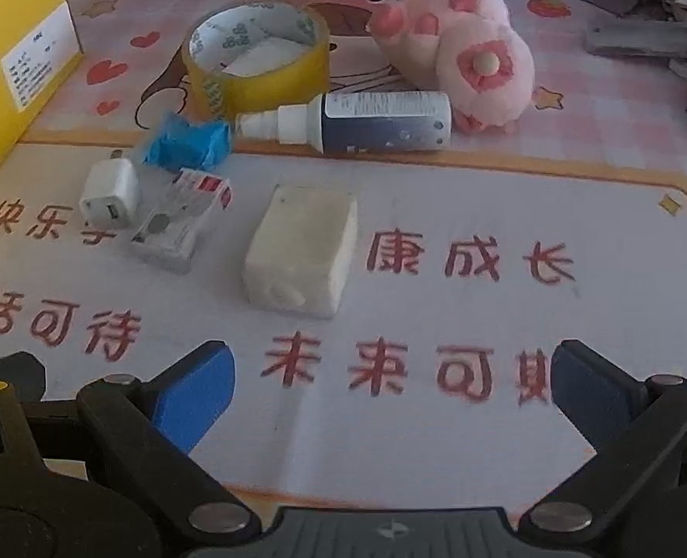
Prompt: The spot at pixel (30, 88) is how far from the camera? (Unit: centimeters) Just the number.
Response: 35.3

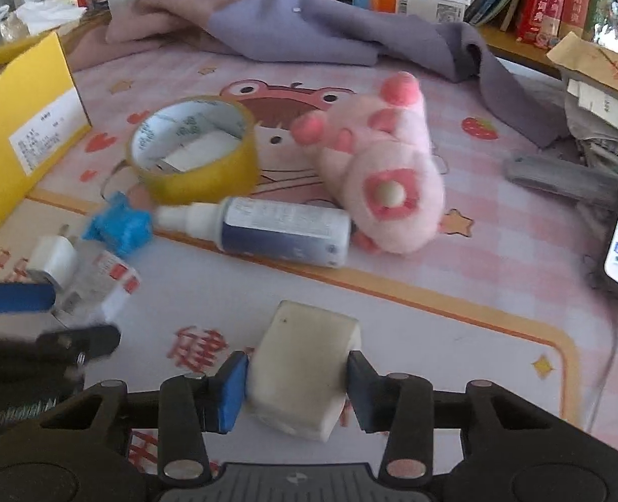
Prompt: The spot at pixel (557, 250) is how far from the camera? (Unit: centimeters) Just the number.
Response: 22.9

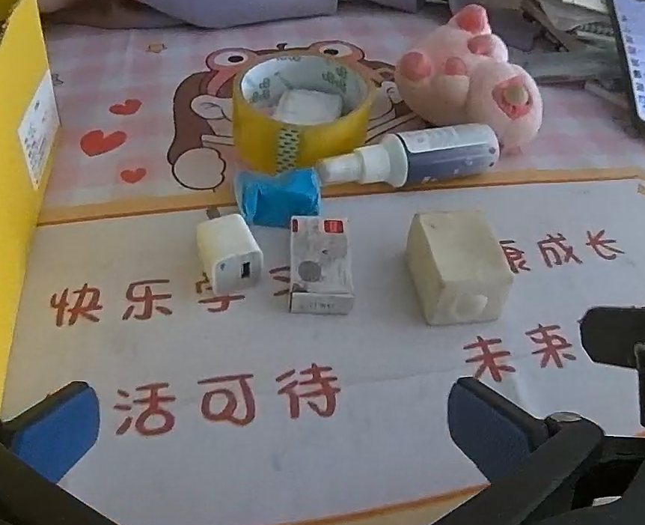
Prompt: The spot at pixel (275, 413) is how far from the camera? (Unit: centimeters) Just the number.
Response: 23.1

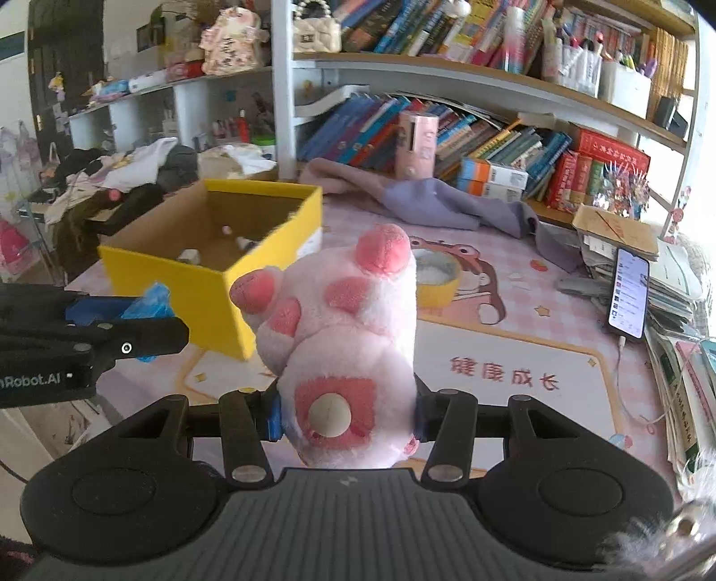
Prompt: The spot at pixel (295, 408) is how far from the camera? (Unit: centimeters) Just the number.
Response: 9.8

